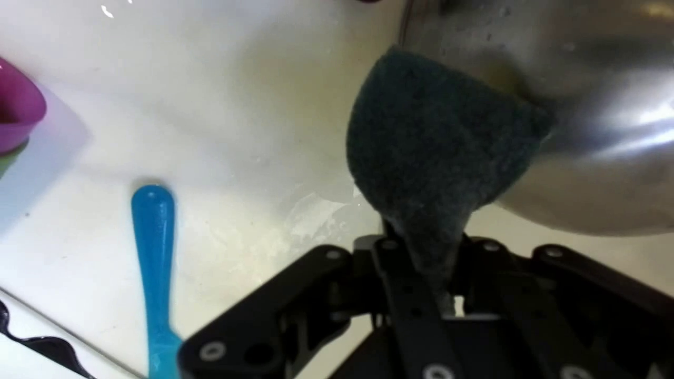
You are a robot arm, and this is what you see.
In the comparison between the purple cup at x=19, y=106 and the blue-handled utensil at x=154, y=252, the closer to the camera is the purple cup.
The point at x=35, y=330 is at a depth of 22.0 cm.
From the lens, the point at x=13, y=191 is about 20.3 cm away.
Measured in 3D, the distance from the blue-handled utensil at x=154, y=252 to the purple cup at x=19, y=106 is 9.7 cm.
